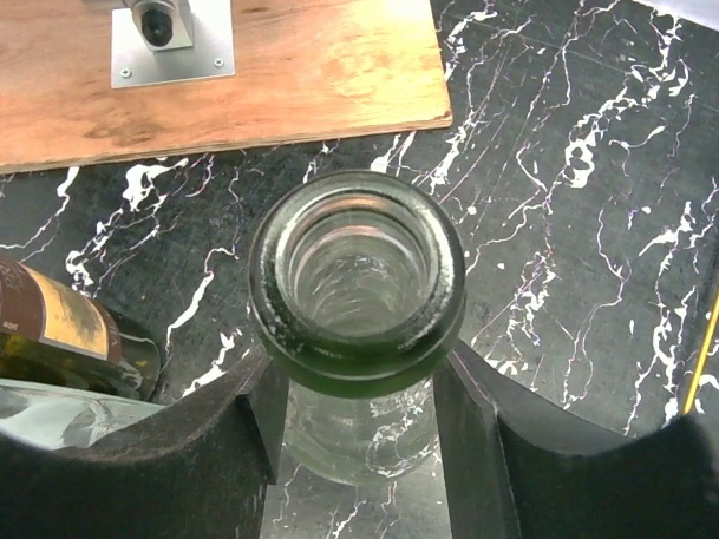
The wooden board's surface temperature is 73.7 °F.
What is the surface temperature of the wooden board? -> The wooden board's surface temperature is 73.7 °F.
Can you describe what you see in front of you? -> An open glass bottle stands between my dark gripper fingers on a black surface with white marble-like veins. More glass bottles lie at the left, one of them with a brown and yellow label. A wooden board with a metal plate fixed to it is at the top, and a thin yellow object is at the right edge.
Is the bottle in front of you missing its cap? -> Yes, the mouth of the bottle is open and uncapped.
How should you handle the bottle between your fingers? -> Grip it gently but firmly around the neck and keep it upright, since glass can slip or break.
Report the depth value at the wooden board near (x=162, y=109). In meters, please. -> 0.411
